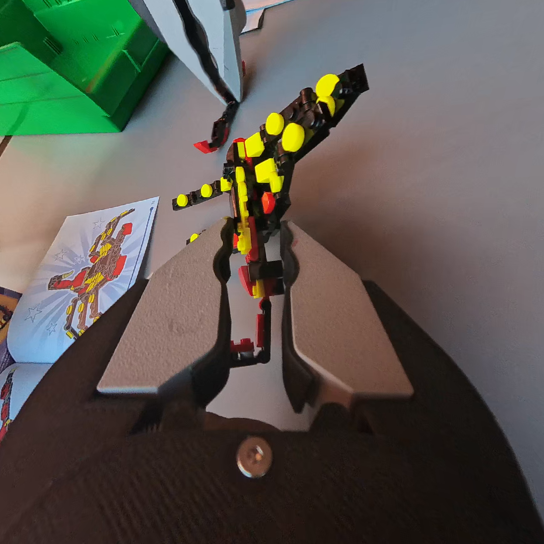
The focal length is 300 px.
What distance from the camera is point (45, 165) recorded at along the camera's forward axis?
1.048ft

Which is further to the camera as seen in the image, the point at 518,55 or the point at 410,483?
the point at 518,55

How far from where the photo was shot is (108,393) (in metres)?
0.064

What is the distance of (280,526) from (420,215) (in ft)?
0.528

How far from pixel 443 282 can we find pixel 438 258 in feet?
0.041

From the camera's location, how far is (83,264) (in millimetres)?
229

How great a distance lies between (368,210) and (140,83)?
284 millimetres

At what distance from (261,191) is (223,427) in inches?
4.75

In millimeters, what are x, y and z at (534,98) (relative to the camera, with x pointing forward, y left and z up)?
(170, -150, 100)

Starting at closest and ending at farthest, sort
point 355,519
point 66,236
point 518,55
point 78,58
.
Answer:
1. point 355,519
2. point 518,55
3. point 66,236
4. point 78,58

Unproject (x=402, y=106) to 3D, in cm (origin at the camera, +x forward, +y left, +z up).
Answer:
(19.6, -8.8, 11.2)

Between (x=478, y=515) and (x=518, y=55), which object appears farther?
(x=518, y=55)

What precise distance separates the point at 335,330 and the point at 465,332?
9.5 cm

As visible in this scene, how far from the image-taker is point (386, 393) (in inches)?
2.63

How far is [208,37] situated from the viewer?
0.675 feet

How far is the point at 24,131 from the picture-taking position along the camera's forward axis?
0.355 m

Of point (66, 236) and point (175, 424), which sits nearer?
point (175, 424)

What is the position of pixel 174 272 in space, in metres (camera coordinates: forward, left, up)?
(0.096, 0.032, 0.000)

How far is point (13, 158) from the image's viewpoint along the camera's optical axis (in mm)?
350

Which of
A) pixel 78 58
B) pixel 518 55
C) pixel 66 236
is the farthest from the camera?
pixel 78 58

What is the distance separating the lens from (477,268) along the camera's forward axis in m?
0.150

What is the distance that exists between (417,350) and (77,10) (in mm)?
570

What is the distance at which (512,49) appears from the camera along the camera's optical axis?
7.33 inches
